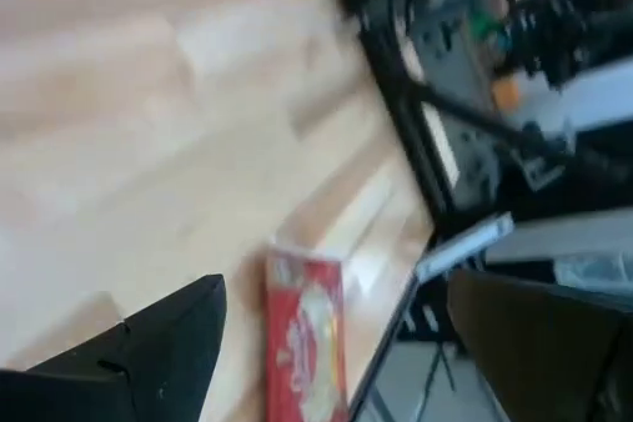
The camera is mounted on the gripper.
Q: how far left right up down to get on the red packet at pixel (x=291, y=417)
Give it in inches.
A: About 1 inch left and 8 inches down.
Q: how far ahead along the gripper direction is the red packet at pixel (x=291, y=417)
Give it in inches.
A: The red packet at pixel (x=291, y=417): 6 inches.
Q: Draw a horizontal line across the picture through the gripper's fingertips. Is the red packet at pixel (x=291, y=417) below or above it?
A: In the picture, the red packet at pixel (x=291, y=417) is below the gripper's fingertips.
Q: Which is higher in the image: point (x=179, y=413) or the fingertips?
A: The fingertips are higher in the image.
